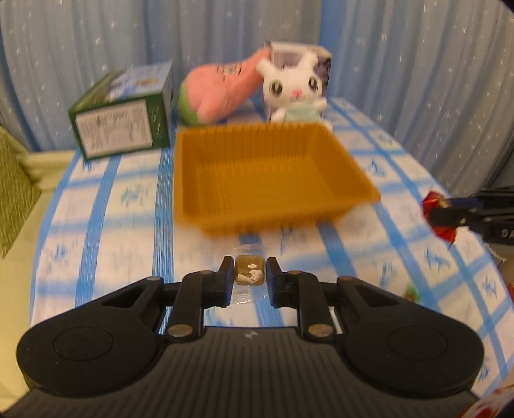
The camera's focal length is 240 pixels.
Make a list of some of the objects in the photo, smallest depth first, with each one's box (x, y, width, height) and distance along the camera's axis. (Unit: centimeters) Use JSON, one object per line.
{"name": "green box", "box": [69, 62, 107, 98], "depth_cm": 38.0}
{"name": "orange plastic basket", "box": [173, 123, 207, 110], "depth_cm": 40.8}
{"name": "white bunny plush toy", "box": [256, 51, 76, 80], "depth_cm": 42.1}
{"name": "white box", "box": [264, 41, 68, 80], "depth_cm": 43.3}
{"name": "pink plush toy", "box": [177, 47, 93, 78], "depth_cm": 45.3}

